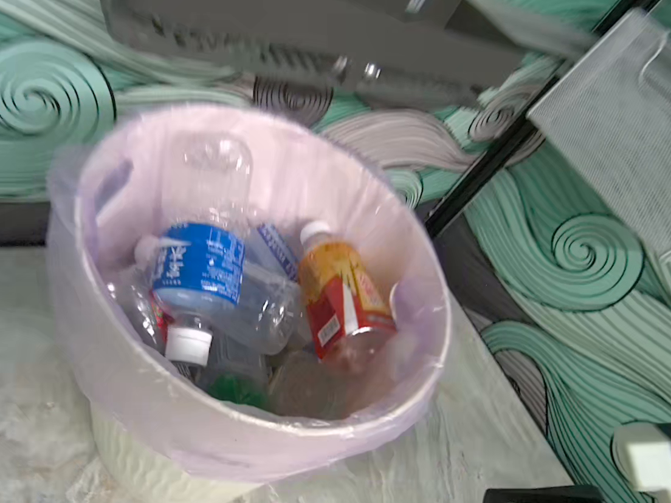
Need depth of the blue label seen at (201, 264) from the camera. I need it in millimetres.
around 277 mm
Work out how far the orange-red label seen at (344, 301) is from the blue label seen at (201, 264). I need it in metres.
around 0.117 m
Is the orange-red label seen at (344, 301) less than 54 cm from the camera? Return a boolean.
true
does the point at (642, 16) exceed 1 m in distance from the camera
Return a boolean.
false
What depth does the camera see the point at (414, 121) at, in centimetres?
around 72.5 cm
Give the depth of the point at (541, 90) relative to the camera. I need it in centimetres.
around 79.6 cm
